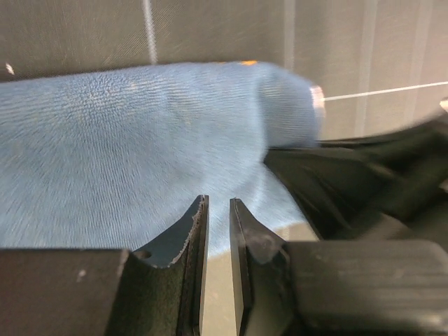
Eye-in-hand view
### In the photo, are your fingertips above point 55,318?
Yes.

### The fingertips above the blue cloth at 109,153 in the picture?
No.

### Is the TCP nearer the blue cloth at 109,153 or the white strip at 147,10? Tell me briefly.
The blue cloth is the closer one.

